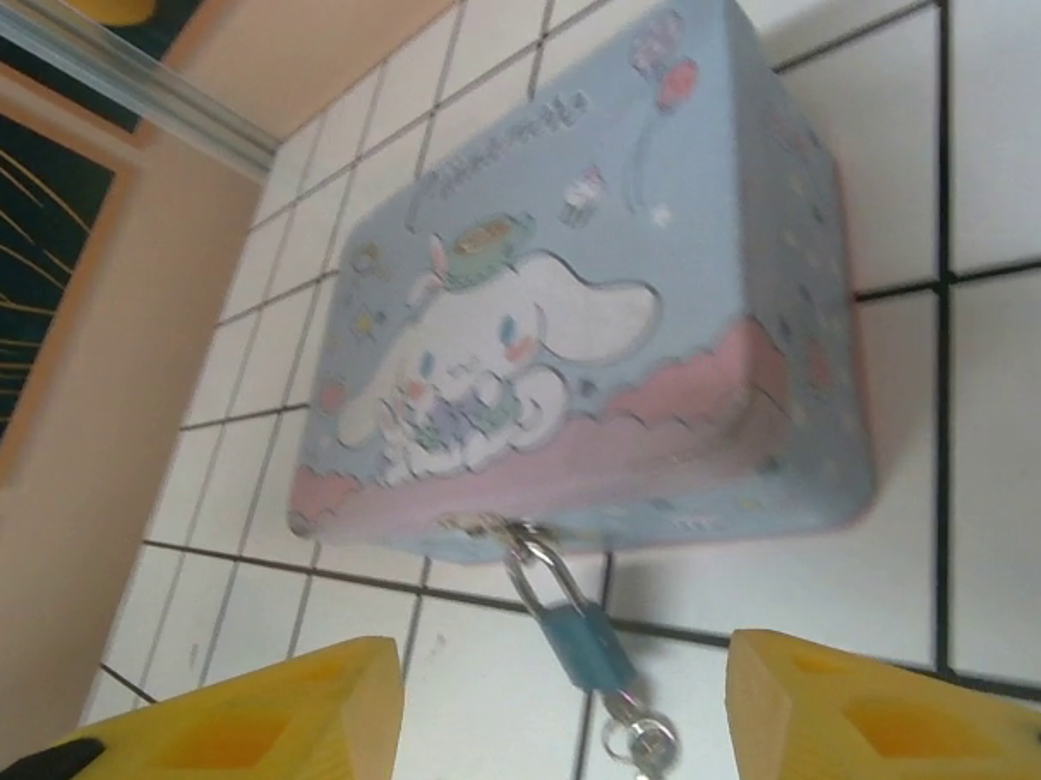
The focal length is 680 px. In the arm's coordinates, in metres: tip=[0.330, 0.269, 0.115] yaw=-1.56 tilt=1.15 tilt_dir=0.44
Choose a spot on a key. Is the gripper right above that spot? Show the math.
Key: pixel (649, 746)
Spot straight below the gripper: (861, 719)
Gap right in the picture ≈ -0.061 m
Gap up in the picture ≈ -0.002 m
Picture right, in the arm's axes = (cos(yaw), sin(yaw)) = (cos(-1.56), sin(-1.56)) = (0.011, -1.000)
Picture up, in the arm's axes = (-sin(yaw), cos(yaw)) = (1.000, 0.011)
Move = gap right × picture right + gap up × picture up = -0.061 × (0.011, -1.000) + (-0.002) × (1.000, 0.011) = (-0.003, 0.061) m
New position = tip + move = (0.330, 0.269) + (-0.003, 0.061) = (0.327, 0.330) m
Length of the move = √((-0.003)² + 0.061²) = 0.061 m
Lined up (within 0.02 m)? 0.061 ≥ 0.02, so no
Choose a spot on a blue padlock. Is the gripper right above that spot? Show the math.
Blue padlock: pixel (580, 648)
Spot straight below the gripper: (861, 719)
Gap right in the picture ≈ -0.065 m
Gap up in the picture ≈ 0.023 m
Picture right, in the arm's axes = (cos(yaw), sin(yaw)) = (cos(-1.56), sin(-1.56)) = (0.011, -1.000)
Picture up, in the arm's axes = (-sin(yaw), cos(yaw)) = (1.000, 0.011)
Move = gap right × picture right + gap up × picture up = -0.065 × (0.011, -1.000) + 0.023 × (1.000, 0.011) = (0.022, 0.065) m
New position = tip + move = (0.330, 0.269) + (0.022, 0.065) = (0.352, 0.334) m
Length of the move = √(0.022² + 0.065²) = 0.069 m
Lined up (within 0.02 m)? 0.069 ≥ 0.02, so no
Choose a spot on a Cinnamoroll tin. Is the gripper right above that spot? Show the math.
Cinnamoroll tin: pixel (583, 328)
Spot straight below the gripper: (861, 719)
Gap right in the picture ≈ -0.014 m
Gap up in the picture ≈ 0.079 m
Picture right, in the arm's axes = (cos(yaw), sin(yaw)) = (cos(-1.56), sin(-1.56)) = (0.011, -1.000)
Picture up, in the arm's axes = (-sin(yaw), cos(yaw)) = (1.000, 0.011)
Move = gap right × picture right + gap up × picture up = -0.014 × (0.011, -1.000) + 0.079 × (1.000, 0.011) = (0.079, 0.015) m
New position = tip + move = (0.330, 0.269) + (0.079, 0.015) = (0.409, 0.284) m
Length of the move = √(0.079² + 0.015²) = 0.080 m
Lined up (within 0.02 m)? 0.080 ≥ 0.02, so no
